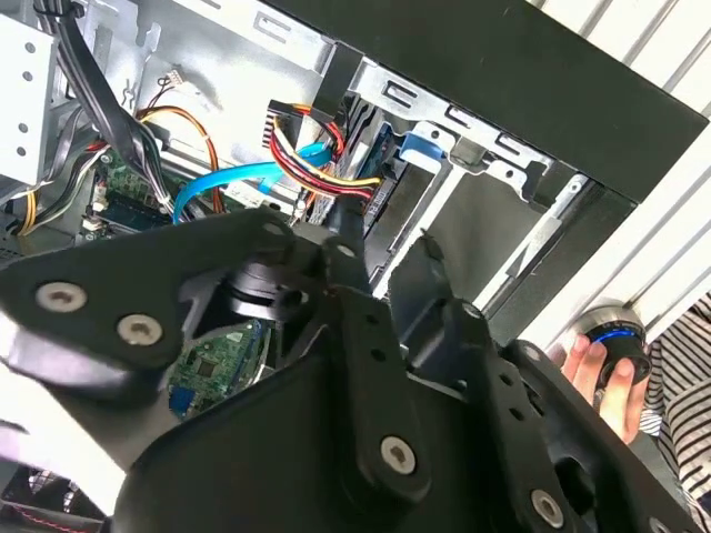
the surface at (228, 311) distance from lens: 10.0 cm
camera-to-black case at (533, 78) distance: 14.5 cm
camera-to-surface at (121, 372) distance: 6.2 cm
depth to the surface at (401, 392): 7.5 cm
